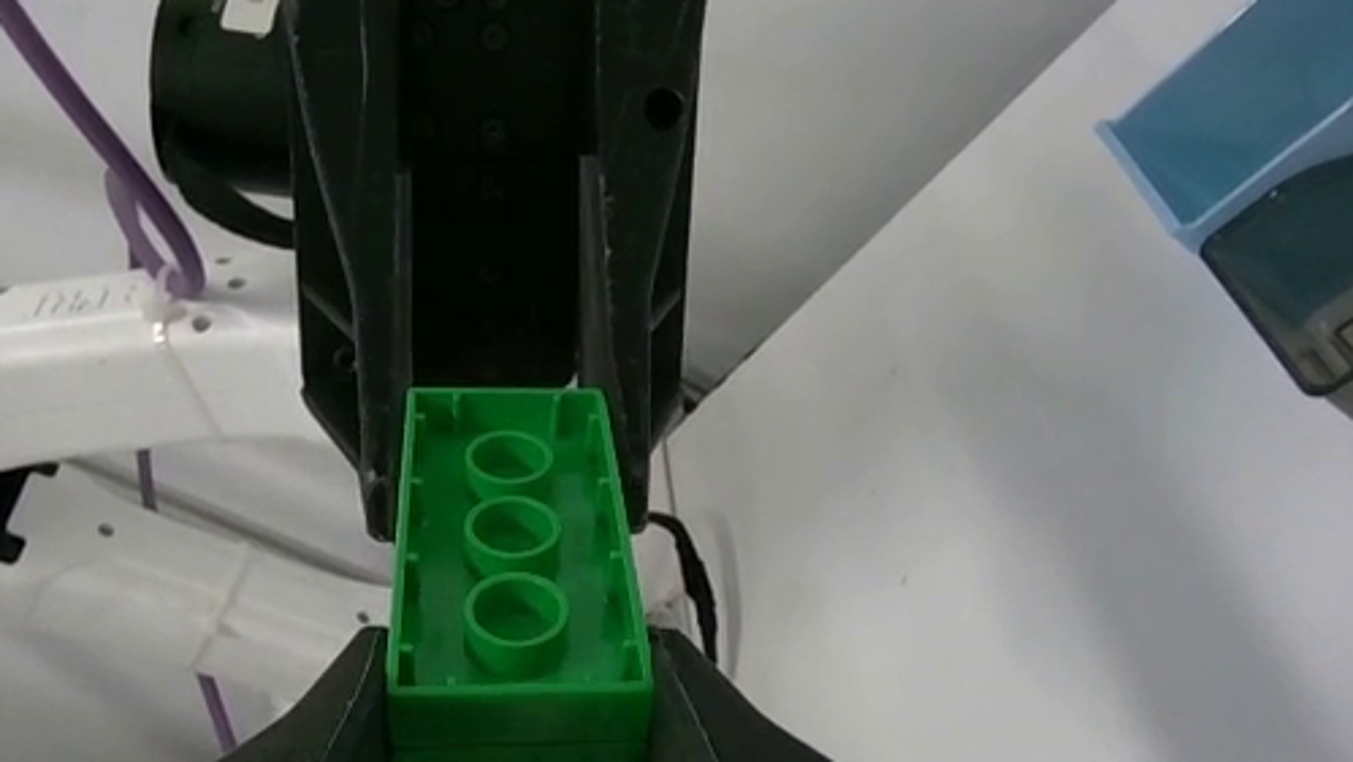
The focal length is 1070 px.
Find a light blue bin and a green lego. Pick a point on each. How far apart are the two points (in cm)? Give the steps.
Light blue bin: at (1286, 96), depth ≈ 39.7 cm
Green lego: at (519, 646), depth ≈ 12.7 cm
Gap in the image plane ≈ 32.9 cm
Depth gap = 39.7 - 12.7 = 27.0 cm
Distance = √(gap in the image plane² + depth gap²) = √(32.9² + 27.0²) = 42.6 cm
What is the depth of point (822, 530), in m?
0.567
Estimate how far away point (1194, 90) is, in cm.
39.6
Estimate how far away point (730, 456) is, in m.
0.672
